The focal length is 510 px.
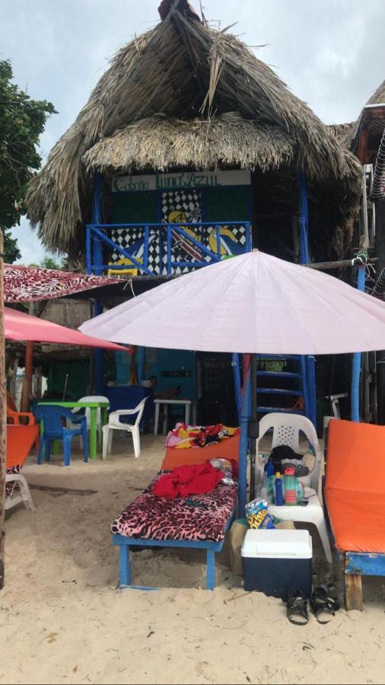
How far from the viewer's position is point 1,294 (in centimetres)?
292

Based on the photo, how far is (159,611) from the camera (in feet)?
8.30

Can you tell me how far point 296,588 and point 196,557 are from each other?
2.86ft

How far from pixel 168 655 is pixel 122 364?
6.60 m

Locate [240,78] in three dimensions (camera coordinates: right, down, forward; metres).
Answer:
(0.68, -3.71, 7.12)

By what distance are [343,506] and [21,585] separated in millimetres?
2005

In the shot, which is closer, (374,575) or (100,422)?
(374,575)

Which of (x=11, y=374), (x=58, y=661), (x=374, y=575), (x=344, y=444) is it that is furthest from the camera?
(x=11, y=374)

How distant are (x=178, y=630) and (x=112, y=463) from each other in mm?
3688

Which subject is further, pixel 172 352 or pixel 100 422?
pixel 172 352

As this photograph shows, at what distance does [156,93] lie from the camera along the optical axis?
25.1 feet

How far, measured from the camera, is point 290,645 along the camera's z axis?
223 cm

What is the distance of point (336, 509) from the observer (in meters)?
3.18

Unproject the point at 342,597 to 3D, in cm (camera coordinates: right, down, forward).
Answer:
(80, 136, 270)

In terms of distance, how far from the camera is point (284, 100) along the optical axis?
6734 mm

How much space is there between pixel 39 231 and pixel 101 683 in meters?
6.51

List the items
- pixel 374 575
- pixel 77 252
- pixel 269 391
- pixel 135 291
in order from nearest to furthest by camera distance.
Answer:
1. pixel 374 575
2. pixel 269 391
3. pixel 135 291
4. pixel 77 252

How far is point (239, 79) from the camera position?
714 cm

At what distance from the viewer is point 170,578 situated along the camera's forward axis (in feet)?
9.80

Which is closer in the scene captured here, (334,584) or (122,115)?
(334,584)

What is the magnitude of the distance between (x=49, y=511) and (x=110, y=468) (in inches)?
59.6

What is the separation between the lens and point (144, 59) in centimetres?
719

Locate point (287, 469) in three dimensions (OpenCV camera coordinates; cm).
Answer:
(65, 87, 346)
